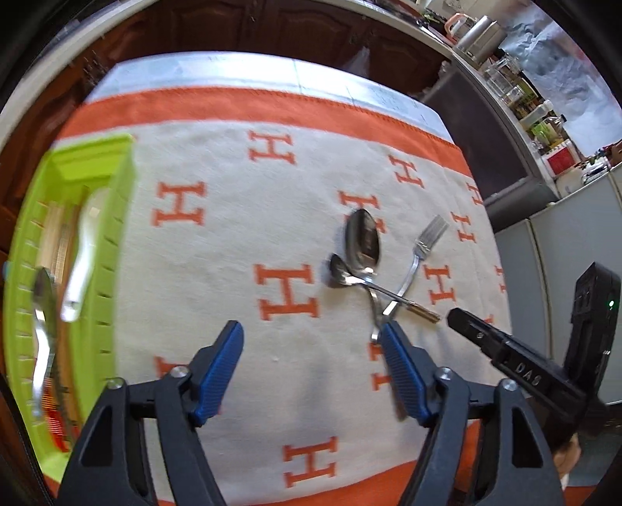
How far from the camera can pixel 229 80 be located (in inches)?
9.63

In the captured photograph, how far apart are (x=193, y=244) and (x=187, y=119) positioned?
0.154 metres

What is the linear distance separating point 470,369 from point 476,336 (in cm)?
12.1

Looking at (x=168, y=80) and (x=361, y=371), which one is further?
(x=168, y=80)

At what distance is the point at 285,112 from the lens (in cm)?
24.7

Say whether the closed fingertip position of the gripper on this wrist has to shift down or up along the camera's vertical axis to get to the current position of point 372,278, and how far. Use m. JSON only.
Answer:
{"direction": "up", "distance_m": 0.021}

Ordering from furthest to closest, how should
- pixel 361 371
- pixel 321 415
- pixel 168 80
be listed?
1. pixel 168 80
2. pixel 361 371
3. pixel 321 415

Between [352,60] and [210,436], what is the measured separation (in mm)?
1044

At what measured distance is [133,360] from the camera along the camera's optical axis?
13.5cm

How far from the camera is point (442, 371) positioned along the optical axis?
0.243ft

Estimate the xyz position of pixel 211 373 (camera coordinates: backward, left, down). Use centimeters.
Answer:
(-7.6, 3.6, 4.0)

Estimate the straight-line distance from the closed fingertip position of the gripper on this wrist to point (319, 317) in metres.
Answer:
0.061

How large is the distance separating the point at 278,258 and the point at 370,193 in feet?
0.416

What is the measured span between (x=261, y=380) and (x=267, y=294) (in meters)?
0.067

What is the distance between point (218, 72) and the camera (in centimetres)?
24.6

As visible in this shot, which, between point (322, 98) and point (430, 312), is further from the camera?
point (322, 98)

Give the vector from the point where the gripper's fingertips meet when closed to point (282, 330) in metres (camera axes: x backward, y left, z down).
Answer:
(-0.049, 0.021, 0.016)

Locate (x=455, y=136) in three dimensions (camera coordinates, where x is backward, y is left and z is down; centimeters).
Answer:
(-66.1, -53.2, -46.5)

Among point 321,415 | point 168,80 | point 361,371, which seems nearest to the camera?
point 321,415

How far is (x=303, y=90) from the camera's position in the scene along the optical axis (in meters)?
0.278

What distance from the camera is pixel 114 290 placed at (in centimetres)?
13.9

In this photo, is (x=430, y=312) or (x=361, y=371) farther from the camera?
(x=430, y=312)

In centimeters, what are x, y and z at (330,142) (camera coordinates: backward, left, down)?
(-25.2, -2.4, -14.1)

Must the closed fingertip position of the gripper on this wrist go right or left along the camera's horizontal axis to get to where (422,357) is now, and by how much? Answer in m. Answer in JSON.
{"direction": "right", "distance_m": 0.046}

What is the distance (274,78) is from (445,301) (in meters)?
0.378

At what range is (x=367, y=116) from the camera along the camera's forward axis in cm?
29.2

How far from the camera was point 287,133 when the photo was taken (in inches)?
9.33
